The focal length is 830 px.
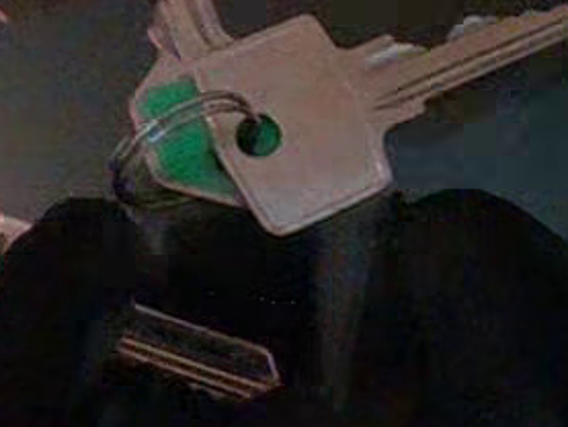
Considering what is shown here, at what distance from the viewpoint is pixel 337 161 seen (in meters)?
0.102

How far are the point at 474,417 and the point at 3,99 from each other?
72 mm

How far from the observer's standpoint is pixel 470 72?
106 mm

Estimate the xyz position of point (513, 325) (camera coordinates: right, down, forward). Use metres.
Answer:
(0.020, 0.010, 0.078)

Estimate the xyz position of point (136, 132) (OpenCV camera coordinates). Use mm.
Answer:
(-18, -10, 101)

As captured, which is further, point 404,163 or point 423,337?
point 404,163

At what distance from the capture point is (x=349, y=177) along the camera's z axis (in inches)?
4.01

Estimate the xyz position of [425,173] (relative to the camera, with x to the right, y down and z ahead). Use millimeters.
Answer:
(18, -5, 111)

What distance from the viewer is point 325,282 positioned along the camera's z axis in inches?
4.20

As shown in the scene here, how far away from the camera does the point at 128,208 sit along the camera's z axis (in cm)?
10.4

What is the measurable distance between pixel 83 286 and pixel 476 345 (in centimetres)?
3.9

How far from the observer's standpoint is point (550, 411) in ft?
0.232

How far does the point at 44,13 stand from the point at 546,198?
0.072m

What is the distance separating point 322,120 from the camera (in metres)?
0.102

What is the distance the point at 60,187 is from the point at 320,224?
1.35 inches

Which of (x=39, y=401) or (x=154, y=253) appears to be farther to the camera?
(x=154, y=253)

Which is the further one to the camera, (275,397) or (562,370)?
(275,397)

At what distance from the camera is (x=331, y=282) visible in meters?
0.107

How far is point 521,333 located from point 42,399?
0.139 feet

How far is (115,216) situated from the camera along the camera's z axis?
97 mm

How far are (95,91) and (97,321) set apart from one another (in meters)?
0.039
